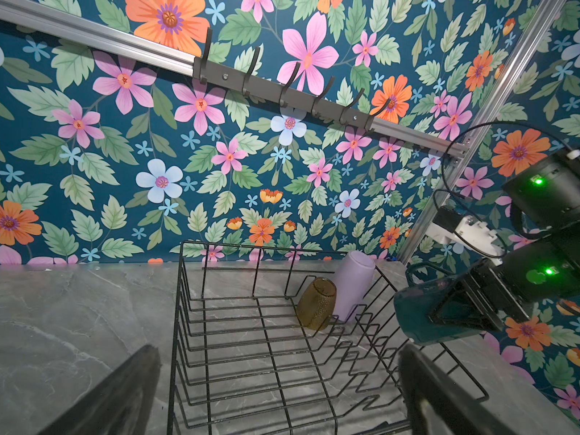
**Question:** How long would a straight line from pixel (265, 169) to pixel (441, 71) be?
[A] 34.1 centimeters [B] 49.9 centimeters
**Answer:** B

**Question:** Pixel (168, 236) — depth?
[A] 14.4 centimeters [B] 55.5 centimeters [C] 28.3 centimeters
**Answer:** B

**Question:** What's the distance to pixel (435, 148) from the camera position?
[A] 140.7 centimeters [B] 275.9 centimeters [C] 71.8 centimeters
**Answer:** C

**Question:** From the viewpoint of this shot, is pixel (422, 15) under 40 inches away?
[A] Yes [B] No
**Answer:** A

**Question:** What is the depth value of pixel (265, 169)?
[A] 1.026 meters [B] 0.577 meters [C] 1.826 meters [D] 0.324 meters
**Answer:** B

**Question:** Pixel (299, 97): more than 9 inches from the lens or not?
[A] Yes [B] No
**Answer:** A

